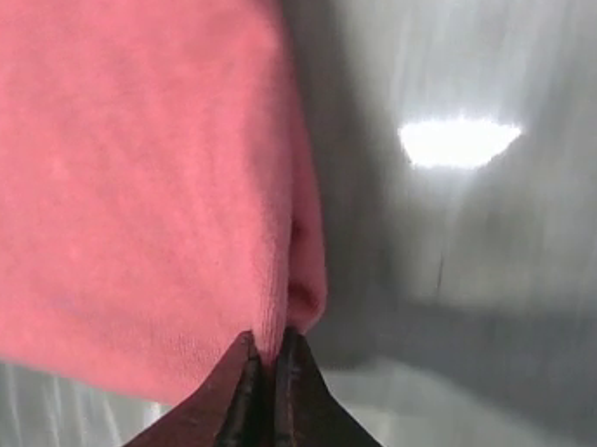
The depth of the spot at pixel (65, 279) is 19.9 centimetres.
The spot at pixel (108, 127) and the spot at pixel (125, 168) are 1.1 centimetres apart.
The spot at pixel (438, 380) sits 14.4 centimetres from the camera.
